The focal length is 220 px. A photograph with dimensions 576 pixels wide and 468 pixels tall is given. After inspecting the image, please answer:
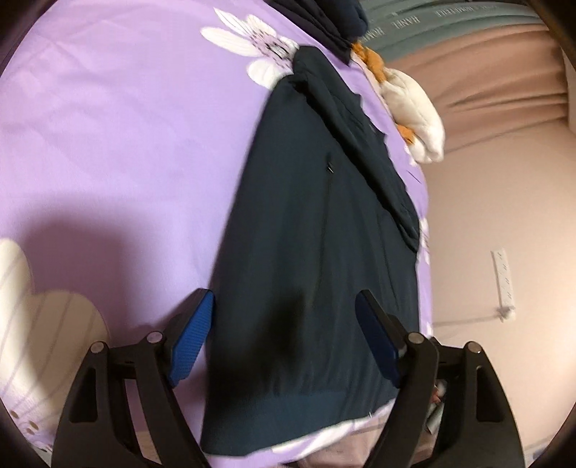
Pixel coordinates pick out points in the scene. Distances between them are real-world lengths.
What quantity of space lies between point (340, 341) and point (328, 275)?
62 mm

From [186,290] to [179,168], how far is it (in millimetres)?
75

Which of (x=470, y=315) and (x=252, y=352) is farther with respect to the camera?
(x=470, y=315)

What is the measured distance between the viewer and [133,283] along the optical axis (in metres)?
0.090

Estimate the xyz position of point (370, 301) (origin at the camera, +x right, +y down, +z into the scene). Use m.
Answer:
(0.041, 0.033, 0.101)

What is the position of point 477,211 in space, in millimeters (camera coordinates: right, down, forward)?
(1227, -151, 1034)

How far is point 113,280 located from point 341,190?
0.244 m

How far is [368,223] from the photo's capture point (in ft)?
0.933

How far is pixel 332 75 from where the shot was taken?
0.319 meters

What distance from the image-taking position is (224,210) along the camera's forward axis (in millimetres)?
143

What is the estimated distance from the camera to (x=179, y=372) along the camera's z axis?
0.210 ft

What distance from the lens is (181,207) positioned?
0.393 feet

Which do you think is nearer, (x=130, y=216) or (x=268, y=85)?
(x=130, y=216)

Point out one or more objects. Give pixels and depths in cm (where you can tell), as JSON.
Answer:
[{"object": "dark navy jacket", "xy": [306, 234], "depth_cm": 18.2}, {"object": "purple flowered bedsheet", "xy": [126, 143], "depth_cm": 9.8}, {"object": "hem band", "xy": [288, 413]}]

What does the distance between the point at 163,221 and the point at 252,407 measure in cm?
11.9

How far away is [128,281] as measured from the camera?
88 mm

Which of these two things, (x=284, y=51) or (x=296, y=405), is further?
(x=284, y=51)

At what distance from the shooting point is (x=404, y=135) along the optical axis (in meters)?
0.751
